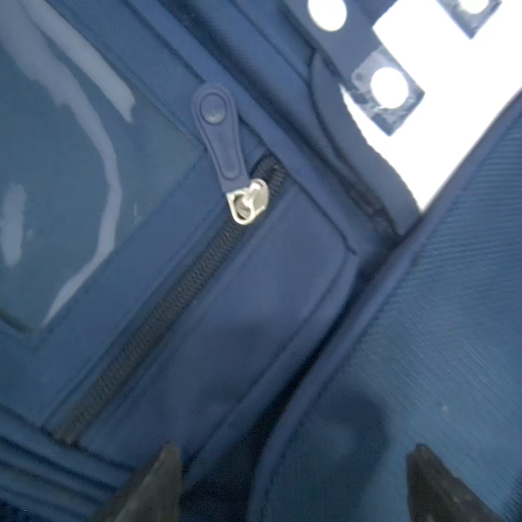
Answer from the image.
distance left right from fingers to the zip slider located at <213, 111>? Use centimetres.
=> 2.6 left
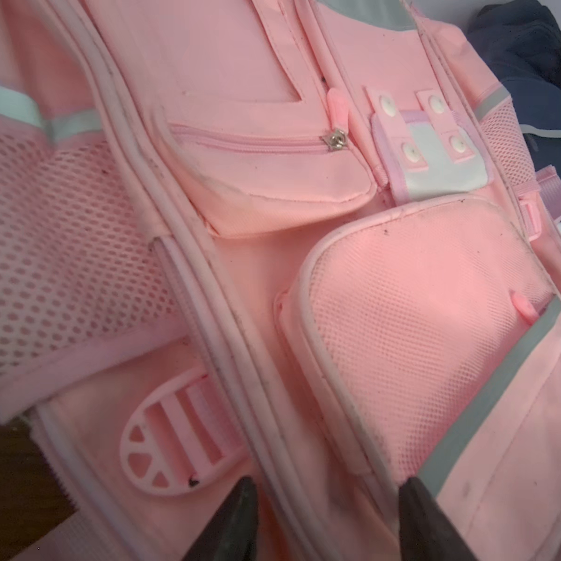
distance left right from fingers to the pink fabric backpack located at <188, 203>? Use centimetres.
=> 4.3 left
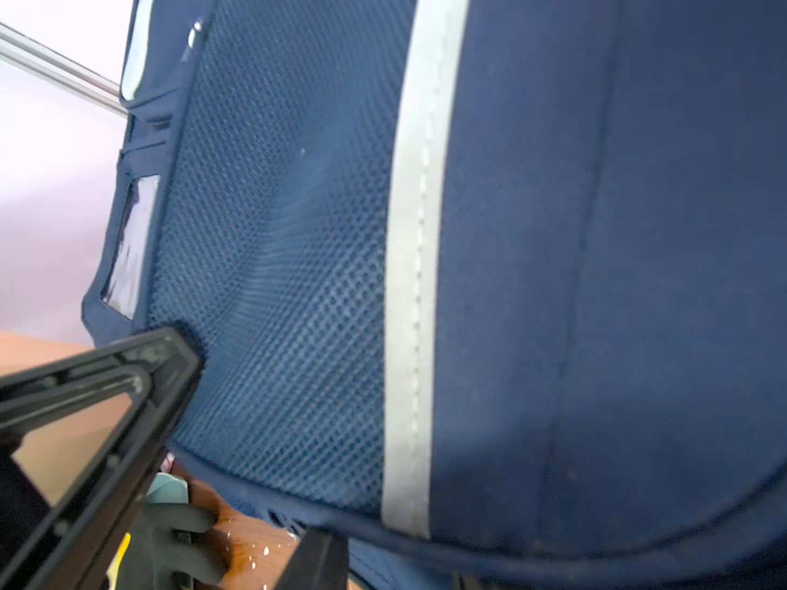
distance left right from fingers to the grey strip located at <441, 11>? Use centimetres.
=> 1.0 right
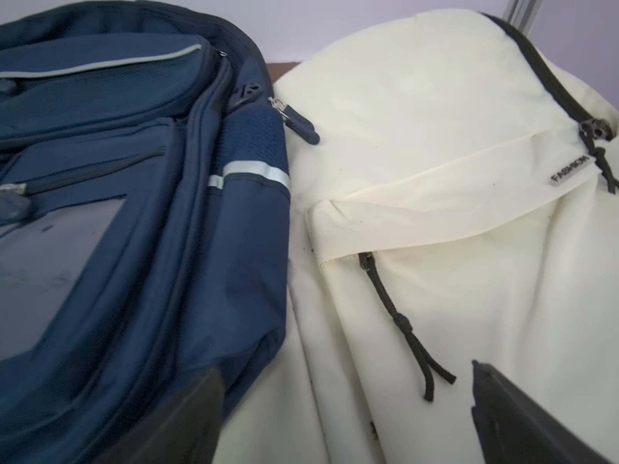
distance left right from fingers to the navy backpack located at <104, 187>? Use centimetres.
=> 15.1 left
